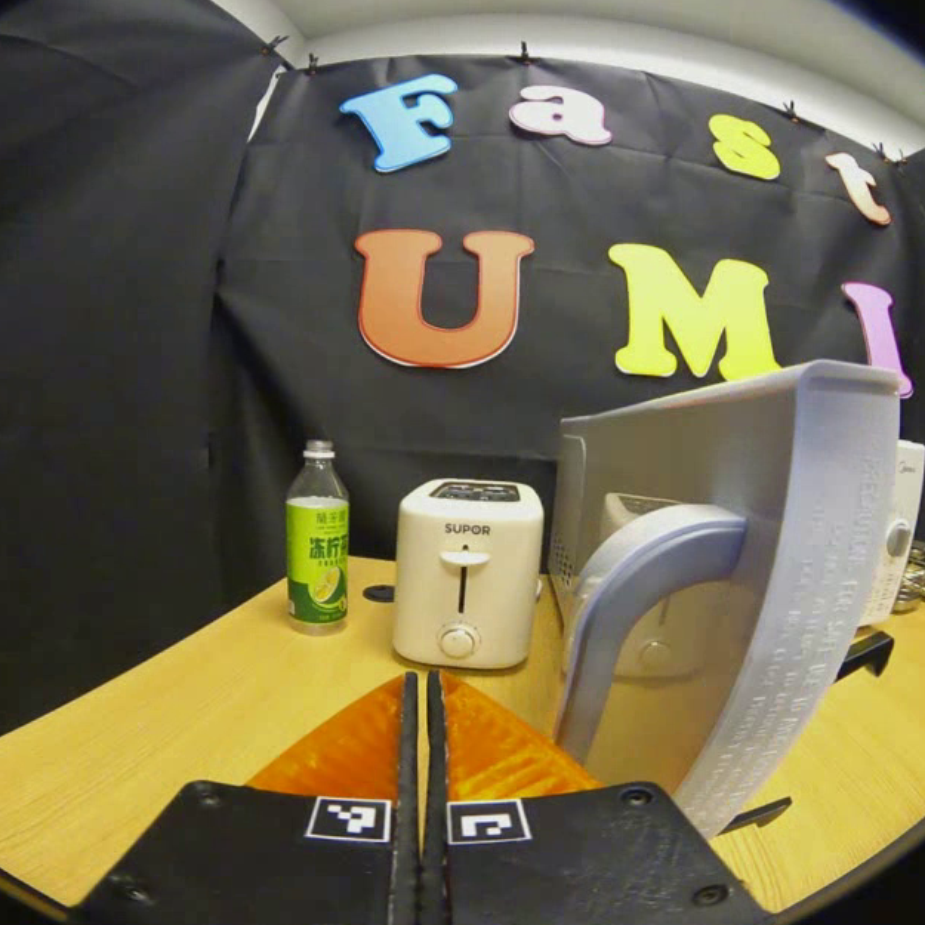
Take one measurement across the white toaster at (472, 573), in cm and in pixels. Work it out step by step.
True size ~ 11.0 cm
Edge pixels: (397, 569), (537, 578)
Size in pixels = sqrt((537 - 397)**2 + (578 - 569)**2) = 140 px
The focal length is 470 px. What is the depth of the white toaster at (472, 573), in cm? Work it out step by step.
Depth = focal length * true size / size in pixels = 470 * 11.0 / 140 = 36.9 cm
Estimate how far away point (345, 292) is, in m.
0.739
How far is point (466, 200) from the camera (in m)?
0.717
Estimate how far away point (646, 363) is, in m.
0.716
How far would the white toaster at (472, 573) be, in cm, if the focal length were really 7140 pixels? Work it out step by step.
Depth = focal length * true size / size in pixels = 7140 * 11.0 / 140 = 561.0 cm
